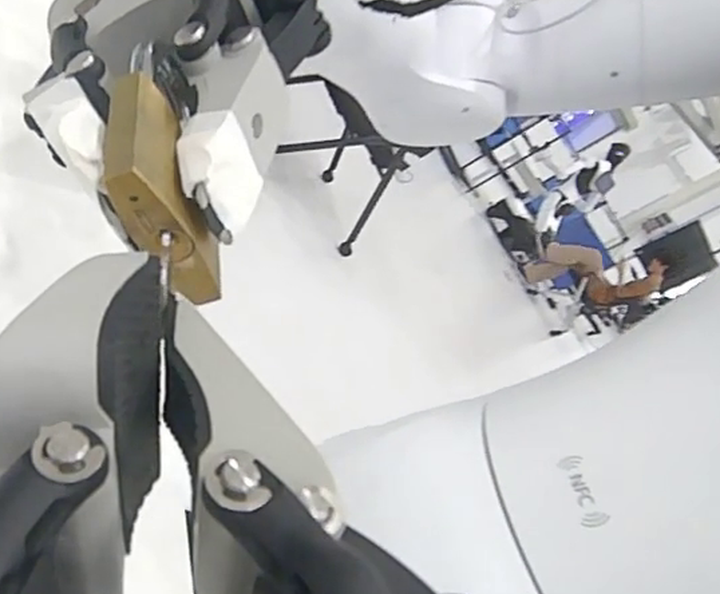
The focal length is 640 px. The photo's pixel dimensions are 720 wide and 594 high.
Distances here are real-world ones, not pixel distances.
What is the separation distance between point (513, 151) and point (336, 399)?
4522 millimetres

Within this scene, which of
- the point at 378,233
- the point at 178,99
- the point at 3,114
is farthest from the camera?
the point at 378,233

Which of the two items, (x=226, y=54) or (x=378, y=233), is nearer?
(x=226, y=54)

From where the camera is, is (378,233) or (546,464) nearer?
(546,464)

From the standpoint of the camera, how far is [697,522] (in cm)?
34.8

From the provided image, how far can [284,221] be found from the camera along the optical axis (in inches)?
99.24

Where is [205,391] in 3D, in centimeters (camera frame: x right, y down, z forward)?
(-2.4, 1.5, 10.2)

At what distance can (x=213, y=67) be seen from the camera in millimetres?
152

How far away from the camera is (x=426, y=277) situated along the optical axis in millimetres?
4014

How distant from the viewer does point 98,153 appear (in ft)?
0.40

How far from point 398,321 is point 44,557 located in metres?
3.08

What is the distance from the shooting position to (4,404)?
8.0 centimetres

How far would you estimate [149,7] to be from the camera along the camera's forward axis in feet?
0.55

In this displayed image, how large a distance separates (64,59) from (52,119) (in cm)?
3.9

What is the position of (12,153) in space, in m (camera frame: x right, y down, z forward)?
(-0.213, -0.092, 0.365)

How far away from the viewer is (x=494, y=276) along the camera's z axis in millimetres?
5614

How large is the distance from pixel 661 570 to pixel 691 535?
0.072ft

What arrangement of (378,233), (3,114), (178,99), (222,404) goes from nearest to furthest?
1. (222,404)
2. (178,99)
3. (3,114)
4. (378,233)

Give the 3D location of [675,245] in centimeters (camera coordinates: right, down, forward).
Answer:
(233.8, -38.7, 562.0)

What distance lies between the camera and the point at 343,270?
9.326ft

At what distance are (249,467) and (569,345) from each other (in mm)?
5880

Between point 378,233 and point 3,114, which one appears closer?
point 3,114

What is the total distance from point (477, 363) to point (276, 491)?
157.23 inches
